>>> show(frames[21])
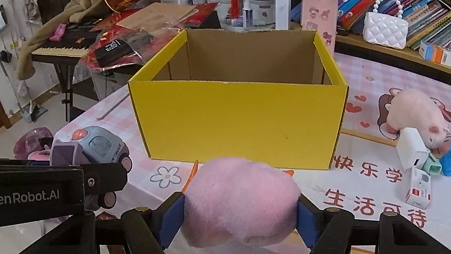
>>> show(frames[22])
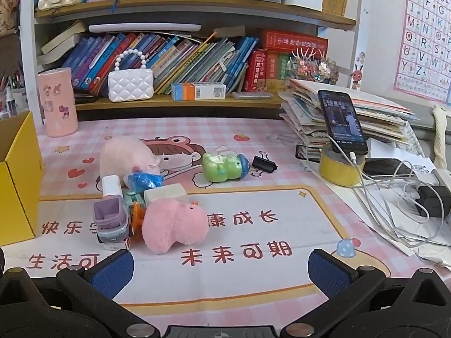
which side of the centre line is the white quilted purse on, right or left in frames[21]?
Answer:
right
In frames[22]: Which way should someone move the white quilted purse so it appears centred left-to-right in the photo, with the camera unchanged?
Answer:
right
